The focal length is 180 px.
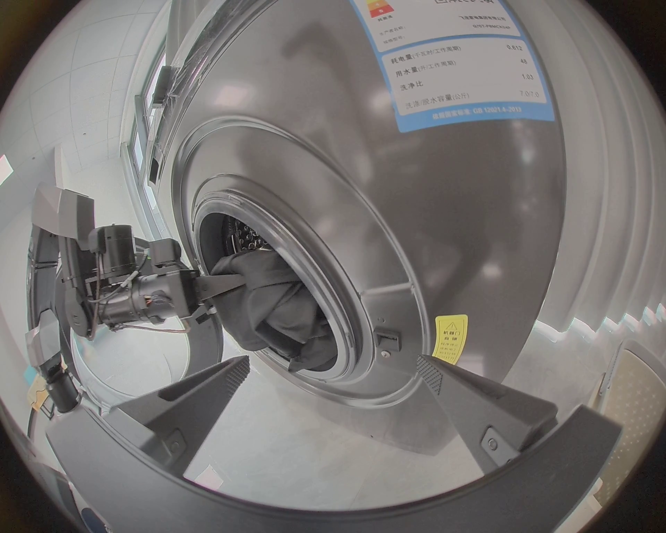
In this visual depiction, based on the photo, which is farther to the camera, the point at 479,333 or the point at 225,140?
the point at 225,140

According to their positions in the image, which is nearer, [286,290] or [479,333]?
[479,333]

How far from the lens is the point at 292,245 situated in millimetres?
139

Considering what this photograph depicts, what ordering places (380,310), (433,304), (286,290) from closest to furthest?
(433,304) < (380,310) < (286,290)

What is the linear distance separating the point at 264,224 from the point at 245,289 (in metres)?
0.104

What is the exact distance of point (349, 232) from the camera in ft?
0.343

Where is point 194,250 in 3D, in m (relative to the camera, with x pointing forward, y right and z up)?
(0.304, -0.276, 0.031)

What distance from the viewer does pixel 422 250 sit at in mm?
83

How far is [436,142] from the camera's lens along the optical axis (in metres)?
0.056

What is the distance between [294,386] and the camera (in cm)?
39.9

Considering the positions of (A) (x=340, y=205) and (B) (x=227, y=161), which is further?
(B) (x=227, y=161)

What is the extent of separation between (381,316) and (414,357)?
0.155 ft

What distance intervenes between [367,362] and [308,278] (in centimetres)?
10.8

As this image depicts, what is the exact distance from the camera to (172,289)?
0.471 ft

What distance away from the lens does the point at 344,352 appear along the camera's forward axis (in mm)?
180

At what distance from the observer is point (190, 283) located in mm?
172

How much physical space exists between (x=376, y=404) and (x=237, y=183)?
31.5cm

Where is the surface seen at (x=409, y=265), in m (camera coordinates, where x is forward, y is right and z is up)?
(0.091, 0.041, 0.000)

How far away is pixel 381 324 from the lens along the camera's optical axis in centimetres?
13.2

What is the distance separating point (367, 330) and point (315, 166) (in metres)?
0.127

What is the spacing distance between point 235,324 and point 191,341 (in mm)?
235

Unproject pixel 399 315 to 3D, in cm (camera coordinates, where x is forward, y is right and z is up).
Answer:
(11.5, 4.4, -3.3)

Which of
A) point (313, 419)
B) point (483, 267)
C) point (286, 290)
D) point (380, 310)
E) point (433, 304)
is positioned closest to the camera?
point (483, 267)
